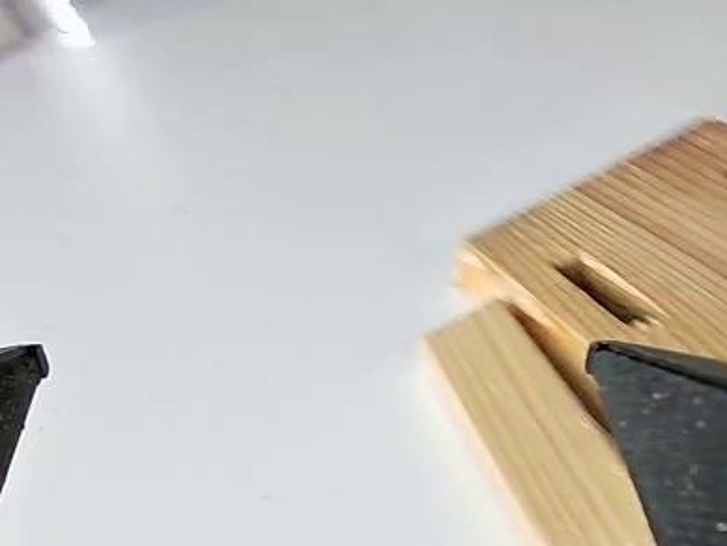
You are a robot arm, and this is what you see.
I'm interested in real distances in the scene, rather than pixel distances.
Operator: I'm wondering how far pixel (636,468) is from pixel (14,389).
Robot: Straight-line distance, pixel (14,389) to pixel (636,468): 0.097 m.
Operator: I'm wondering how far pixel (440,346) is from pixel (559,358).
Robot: Straight-line distance, pixel (559,358) to pixel (440,346): 0.037 m.
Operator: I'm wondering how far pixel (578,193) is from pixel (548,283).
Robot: Straight-line distance, pixel (548,283) to pixel (578,193): 0.051 m.
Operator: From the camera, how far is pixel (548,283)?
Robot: The camera is separated from pixel (548,283) by 0.198 m.
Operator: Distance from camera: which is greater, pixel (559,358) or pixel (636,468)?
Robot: Of pixel (559,358) and pixel (636,468), the one with the larger depth is pixel (559,358).
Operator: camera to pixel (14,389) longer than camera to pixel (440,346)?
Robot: No
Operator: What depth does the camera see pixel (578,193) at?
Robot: The distance between the lens and pixel (578,193) is 0.231 m.
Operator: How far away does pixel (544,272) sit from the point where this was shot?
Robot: Pixel (544,272) is at a depth of 0.202 m.
